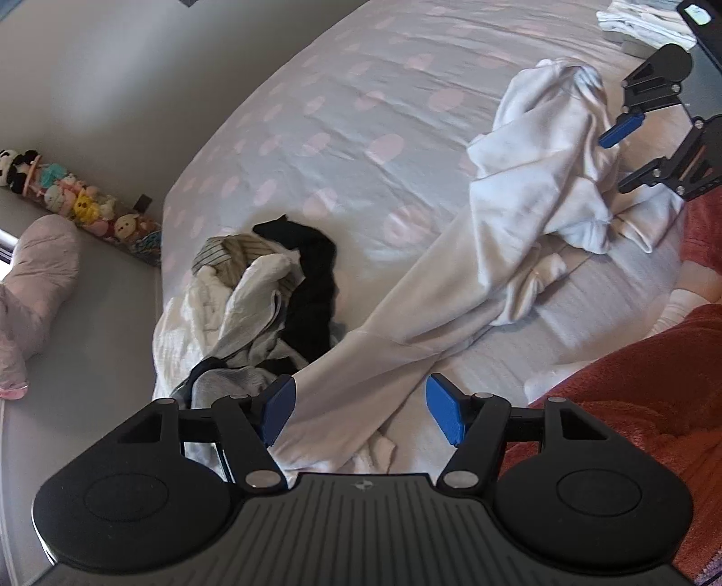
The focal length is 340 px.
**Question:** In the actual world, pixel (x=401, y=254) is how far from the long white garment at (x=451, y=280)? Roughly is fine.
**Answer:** 127 millimeters

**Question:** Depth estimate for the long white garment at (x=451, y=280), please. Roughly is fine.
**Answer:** 343 millimeters

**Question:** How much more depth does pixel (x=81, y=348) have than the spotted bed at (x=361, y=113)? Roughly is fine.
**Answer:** 522 millimeters

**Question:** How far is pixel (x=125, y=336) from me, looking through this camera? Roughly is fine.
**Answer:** 1434 millimeters

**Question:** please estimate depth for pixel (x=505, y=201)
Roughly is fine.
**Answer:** 318 millimeters

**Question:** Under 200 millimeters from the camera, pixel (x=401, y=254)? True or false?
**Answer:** False

